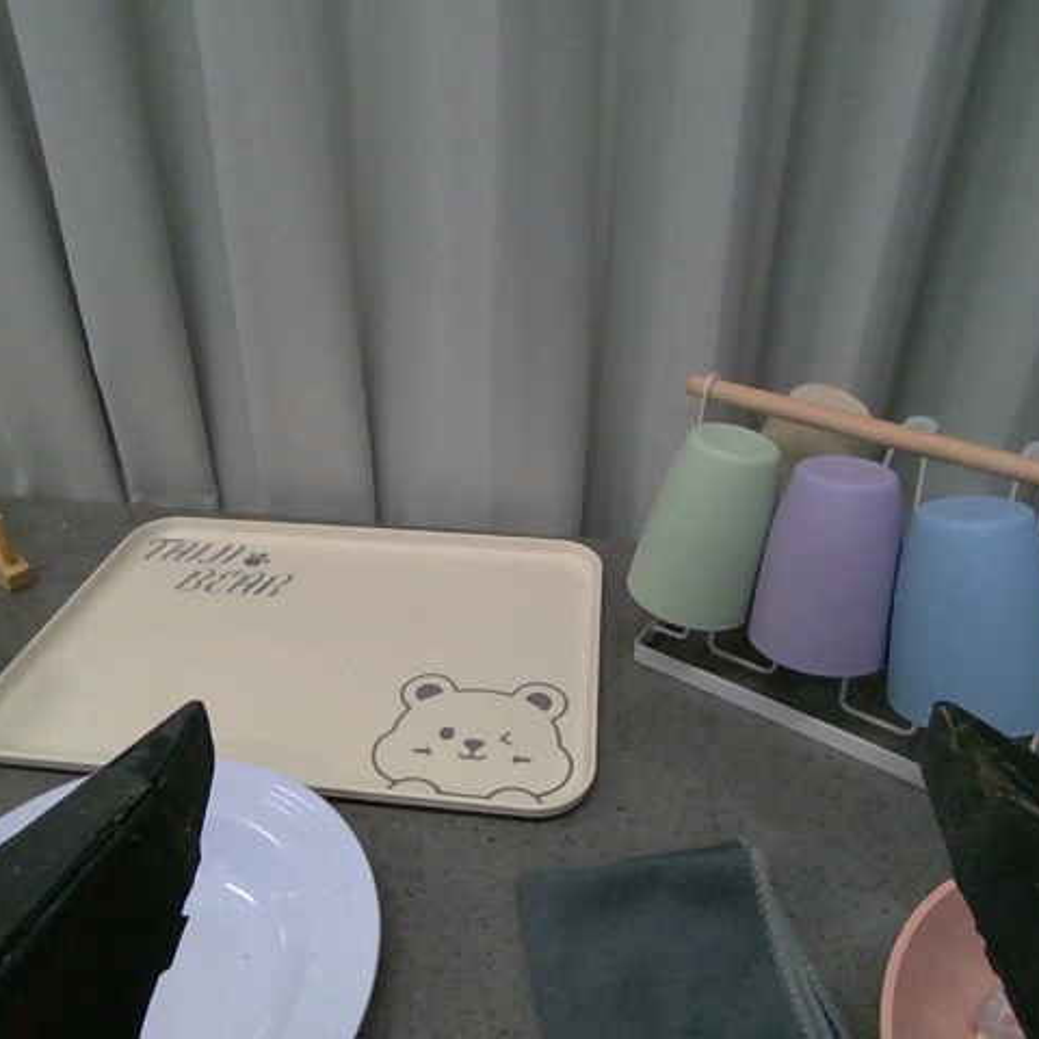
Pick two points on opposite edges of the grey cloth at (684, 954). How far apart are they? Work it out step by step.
Actual size ~ 12.3 cm
Edges: (529, 978), (797, 938)
Size in the image = sqrt((797 - 529)**2 + (978 - 938)**2) = 271 px
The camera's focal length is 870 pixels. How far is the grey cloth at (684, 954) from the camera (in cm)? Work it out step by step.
Distance = focal length * actual size / size in the image = 870 * 12.3 / 271 = 39.5 cm
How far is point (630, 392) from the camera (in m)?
0.675
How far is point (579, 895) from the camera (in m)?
0.414
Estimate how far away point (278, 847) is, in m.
0.419
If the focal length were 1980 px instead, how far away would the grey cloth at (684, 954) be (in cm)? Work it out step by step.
Distance = focal length * actual size / size in the image = 1980 * 12.3 / 271 = 89.9 cm
